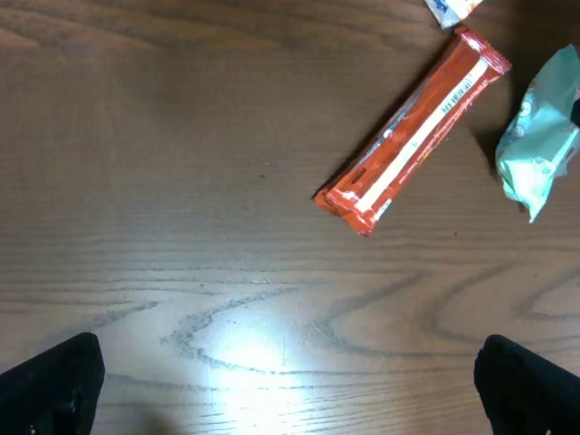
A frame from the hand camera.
lateral offset of the teal packet from the gripper fingers?
(1) left: 8 inches (2) right: 8 inches
Answer: (2) right: 8 inches
Forward distance along the tool axis, fingertips to the teal packet?
(1) 5 inches (2) 31 inches (3) 9 inches (4) 17 inches
Answer: (3) 9 inches
